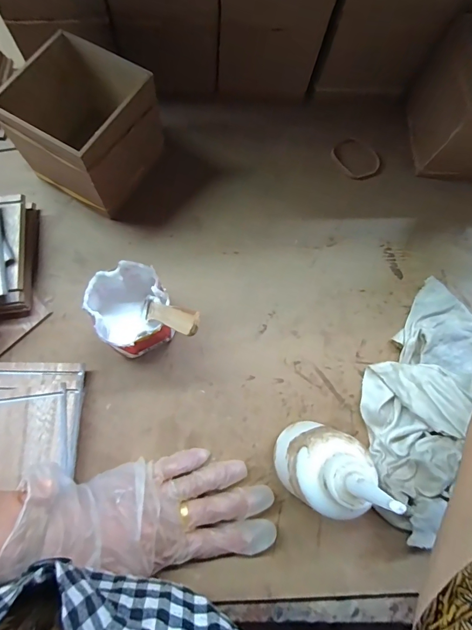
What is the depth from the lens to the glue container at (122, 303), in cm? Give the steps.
Edge pixels: (101, 271), (143, 355)
Actual size across the line of sight ≈ 8.8 cm
Size in pixels = √((143 - 101)² + (355 - 271)²) = 94 px
Focal length ≈ 350 px
Distance = focal length · actual size / size in pixels = 350 · 8.8 / 94 = 32.8 cm
